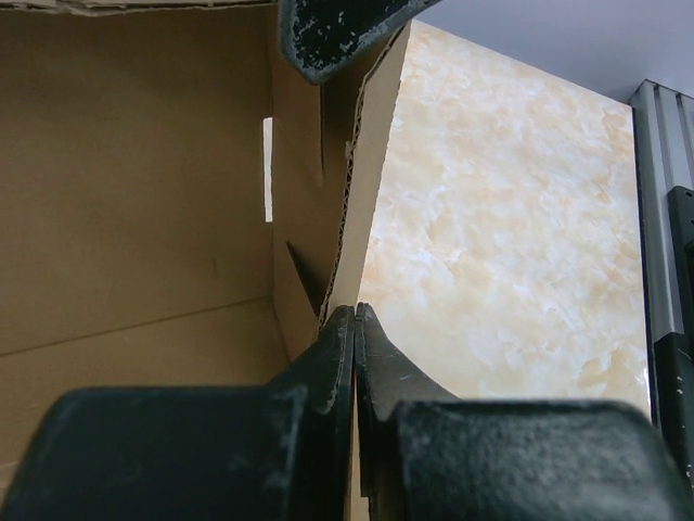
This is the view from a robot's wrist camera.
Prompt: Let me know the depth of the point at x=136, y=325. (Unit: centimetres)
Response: 22 cm

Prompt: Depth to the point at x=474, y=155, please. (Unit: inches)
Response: 15 in

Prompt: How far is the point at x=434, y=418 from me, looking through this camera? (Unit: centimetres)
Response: 3 cm

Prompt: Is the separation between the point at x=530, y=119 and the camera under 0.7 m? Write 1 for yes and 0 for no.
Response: 1

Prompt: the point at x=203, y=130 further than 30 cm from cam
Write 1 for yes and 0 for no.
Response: 0

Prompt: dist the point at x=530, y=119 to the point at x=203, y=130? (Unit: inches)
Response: 15 in

